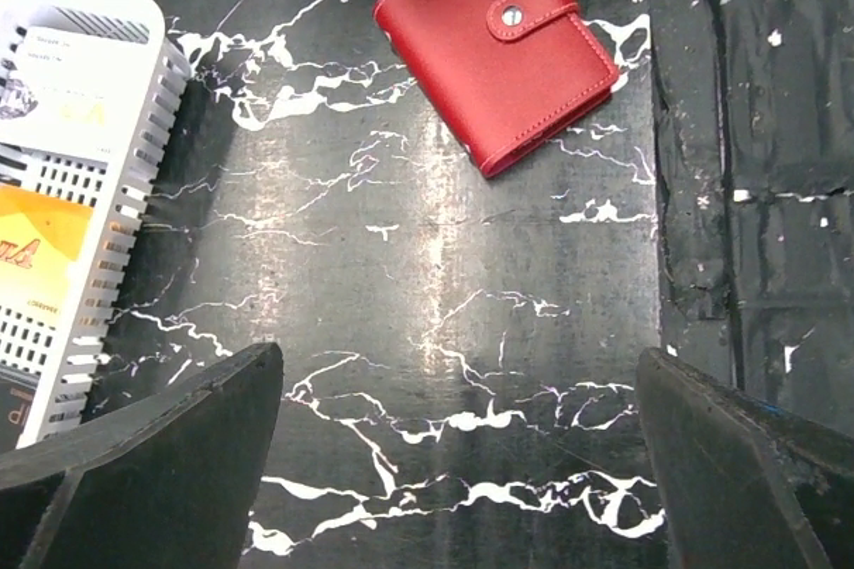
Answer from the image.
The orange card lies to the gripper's left.
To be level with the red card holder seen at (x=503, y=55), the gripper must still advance 18.5 cm.
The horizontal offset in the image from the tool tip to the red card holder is 2.0 cm to the right.
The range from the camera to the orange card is 30.6 cm.
